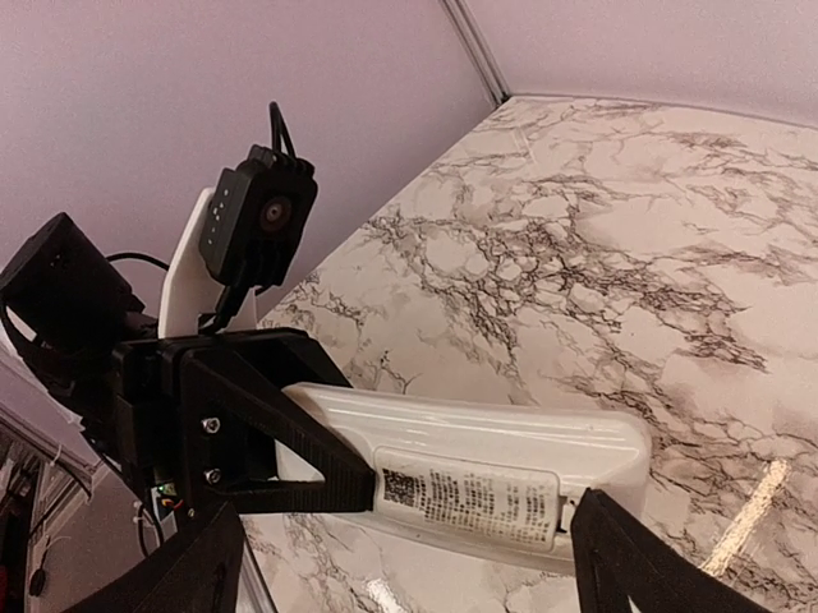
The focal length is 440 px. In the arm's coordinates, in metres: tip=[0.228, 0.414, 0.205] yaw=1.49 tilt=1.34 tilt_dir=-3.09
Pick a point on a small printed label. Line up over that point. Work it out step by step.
Small printed label: pixel (501, 505)
Going straight down, the gripper lands at: (458, 550)
Offset right in the image ≈ 0.017 m
Offset up in the image ≈ 0.007 m
Image right, in the arm's axes = (cos(yaw), sin(yaw)) = (cos(1.49), sin(1.49)) = (0.081, 0.997)
Image up, in the arm's axes = (-sin(yaw), cos(yaw)) = (-0.997, 0.081)
Move = offset right · image right + offset up · image up = 0.017 · (0.081, 0.997) + 0.007 · (-0.997, 0.081) = (-0.006, 0.018) m
Goal = tip + move = (0.228, 0.414) + (-0.006, 0.018) = (0.222, 0.432) m
Distance to move = √((-0.006)² + 0.018²) = 0.019 m
Lined up before moving (within 0.02 m)? 0.019 < 0.02, so yes
